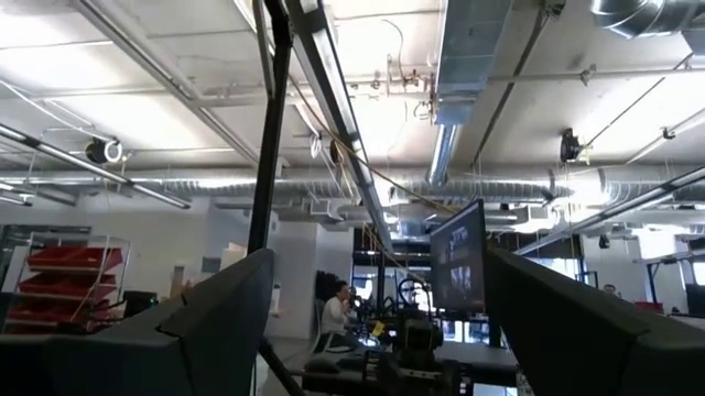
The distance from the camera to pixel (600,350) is 6 cm.
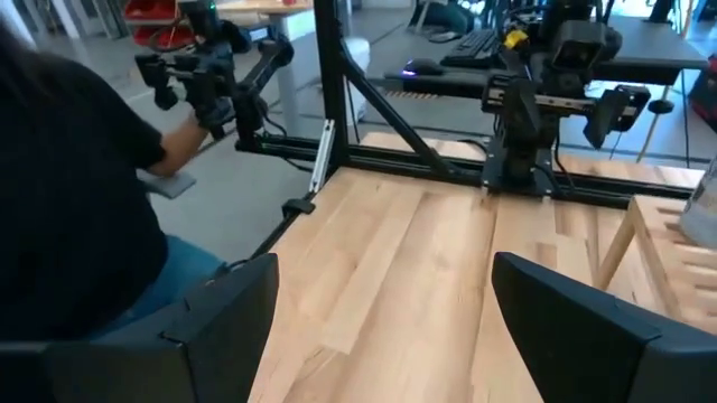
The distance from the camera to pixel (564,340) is 8 cm.
